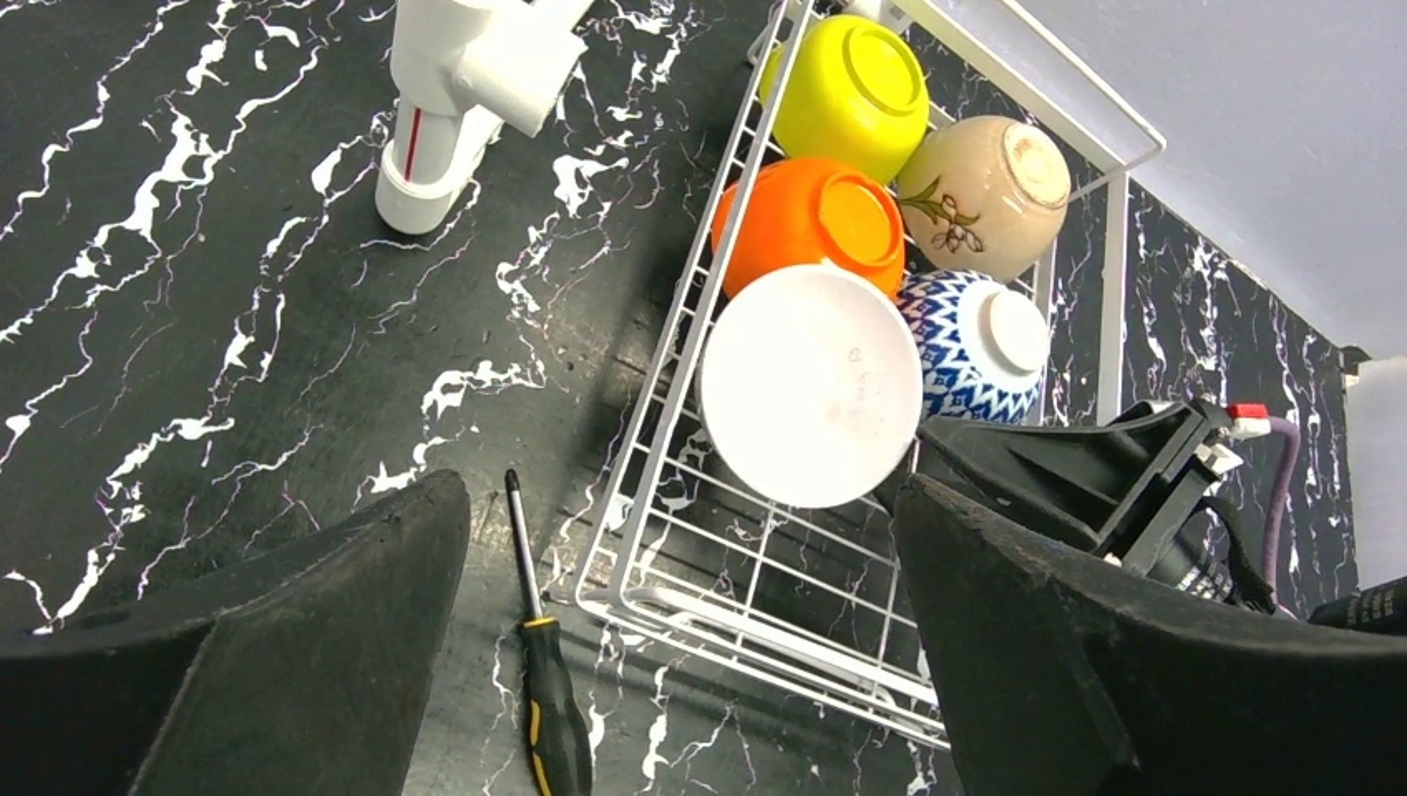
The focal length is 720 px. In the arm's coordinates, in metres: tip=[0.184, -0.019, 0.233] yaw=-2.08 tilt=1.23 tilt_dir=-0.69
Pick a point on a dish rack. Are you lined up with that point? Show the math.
Dish rack: at (754, 581)
Going straight down, the gripper lands at: (472, 568)
Offset right in the picture ≈ 0.153 m
Offset up in the picture ≈ -0.001 m
Picture right, in the arm's axes = (cos(yaw), sin(yaw)) = (cos(-2.08), sin(-2.08)) = (-0.487, -0.873)
Picture up, in the arm's axes = (-sin(yaw), cos(yaw)) = (0.873, -0.487)
Move = offset right * picture right + offset up * picture up = 0.153 * (-0.487, -0.873) + (-0.001) * (0.873, -0.487) = (-0.075, -0.133) m
Target = tip + move = (0.184, -0.019) + (-0.075, -0.133) = (0.109, -0.152) m
Length of the move = sqrt((-0.075)^2 + (-0.133)^2) = 0.153 m
Lined up (within 0.02 m)? 0.153 >= 0.02, so no
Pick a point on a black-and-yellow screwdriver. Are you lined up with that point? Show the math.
Black-and-yellow screwdriver: at (559, 747)
Going straight down, the gripper lands at: (472, 568)
Offset right in the picture ≈ 0.039 m
Offset up in the picture ≈ -0.077 m
Picture right, in the arm's axes = (cos(yaw), sin(yaw)) = (cos(-2.08), sin(-2.08)) = (-0.487, -0.873)
Picture up, in the arm's axes = (-sin(yaw), cos(yaw)) = (0.873, -0.487)
Move = offset right * picture right + offset up * picture up = 0.039 * (-0.487, -0.873) + (-0.077) * (0.873, -0.487) = (-0.086, 0.003) m
Target = tip + move = (0.184, -0.019) + (-0.086, 0.003) = (0.098, -0.016) m
Length of the move = sqrt((-0.086)^2 + 0.003^2) = 0.086 m
Lined up (within 0.02 m)? 0.086 >= 0.02, so no
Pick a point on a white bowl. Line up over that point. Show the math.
White bowl: at (808, 372)
Going straight down, the gripper lands at: (472, 568)
Offset right in the picture ≈ 0.133 m
Offset up in the picture ≈ 0.092 m
Picture right, in the arm's axes = (cos(yaw), sin(yaw)) = (cos(-2.08), sin(-2.08)) = (-0.487, -0.873)
Picture up, in the arm's axes = (-sin(yaw), cos(yaw)) = (0.873, -0.487)
Move = offset right * picture right + offset up * picture up = 0.133 * (-0.487, -0.873) + 0.092 * (0.873, -0.487) = (0.016, -0.161) m
Target = tip + move = (0.184, -0.019) + (0.016, -0.161) = (0.200, -0.180) m
Length of the move = sqrt(0.016^2 + (-0.161)^2) = 0.162 m
Already lined up (within 0.02 m)? 0.162 >= 0.02, so no
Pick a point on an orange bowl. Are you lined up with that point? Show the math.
Orange bowl: at (823, 214)
Going straight down, the gripper lands at: (472, 568)
Offset right in the picture ≈ 0.135 m
Offset up in the picture ≈ 0.169 m
Picture right, in the arm's axes = (cos(yaw), sin(yaw)) = (cos(-2.08), sin(-2.08)) = (-0.487, -0.873)
Picture up, in the arm's axes = (-sin(yaw), cos(yaw)) = (0.873, -0.487)
Move = offset right * picture right + offset up * picture up = 0.135 * (-0.487, -0.873) + 0.169 * (0.873, -0.487) = (0.082, -0.200) m
Target = tip + move = (0.184, -0.019) + (0.082, -0.200) = (0.266, -0.219) m
Length of the move = sqrt(0.082^2 + (-0.200)^2) = 0.216 m
Lined up (within 0.02 m)? 0.216 >= 0.02, so no
